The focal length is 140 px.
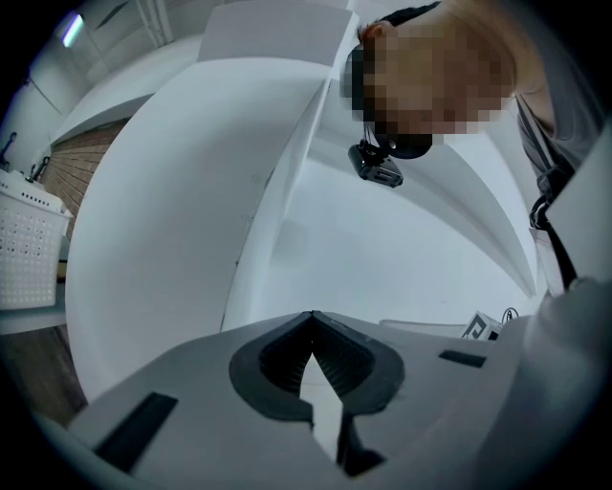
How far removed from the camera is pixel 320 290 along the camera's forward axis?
12.48 inches

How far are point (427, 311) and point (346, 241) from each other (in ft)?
1.180

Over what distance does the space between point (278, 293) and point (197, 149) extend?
11.38 inches

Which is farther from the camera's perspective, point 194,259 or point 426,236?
point 426,236

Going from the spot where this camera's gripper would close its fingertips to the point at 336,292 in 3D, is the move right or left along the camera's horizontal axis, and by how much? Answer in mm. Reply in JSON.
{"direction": "right", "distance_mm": 58}

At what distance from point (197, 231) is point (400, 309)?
0.466 m

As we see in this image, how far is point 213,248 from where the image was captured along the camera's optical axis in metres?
0.120

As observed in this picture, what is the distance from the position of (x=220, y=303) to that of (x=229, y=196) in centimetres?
10.2

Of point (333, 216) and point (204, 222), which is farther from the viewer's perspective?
point (333, 216)

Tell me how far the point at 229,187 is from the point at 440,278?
1.975ft

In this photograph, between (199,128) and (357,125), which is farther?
(357,125)

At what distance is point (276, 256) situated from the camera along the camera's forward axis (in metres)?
0.313

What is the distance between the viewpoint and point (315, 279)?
12.53 inches

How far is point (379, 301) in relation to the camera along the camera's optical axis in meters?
0.333

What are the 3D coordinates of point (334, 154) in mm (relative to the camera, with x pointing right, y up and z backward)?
(76, 256, -372)

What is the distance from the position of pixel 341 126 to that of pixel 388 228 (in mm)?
337

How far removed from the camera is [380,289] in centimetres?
33.8

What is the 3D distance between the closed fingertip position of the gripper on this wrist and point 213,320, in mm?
96

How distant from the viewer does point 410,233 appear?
1.229 feet

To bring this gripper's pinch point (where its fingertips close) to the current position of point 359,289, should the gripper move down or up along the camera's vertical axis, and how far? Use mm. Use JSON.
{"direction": "down", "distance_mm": 57}

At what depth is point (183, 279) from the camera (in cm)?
11.1

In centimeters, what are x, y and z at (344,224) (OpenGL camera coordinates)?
(9.1, 4.8, -34.7)

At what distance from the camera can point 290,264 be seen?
0.315 meters

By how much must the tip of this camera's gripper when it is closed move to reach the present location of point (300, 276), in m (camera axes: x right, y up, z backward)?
(-0.023, -0.018, -0.205)

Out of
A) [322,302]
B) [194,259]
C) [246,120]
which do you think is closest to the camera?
[194,259]

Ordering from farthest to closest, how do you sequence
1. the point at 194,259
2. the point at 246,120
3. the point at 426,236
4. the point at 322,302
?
the point at 426,236 → the point at 322,302 → the point at 246,120 → the point at 194,259

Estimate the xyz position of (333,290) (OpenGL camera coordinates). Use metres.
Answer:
(0.059, -0.108, -0.321)
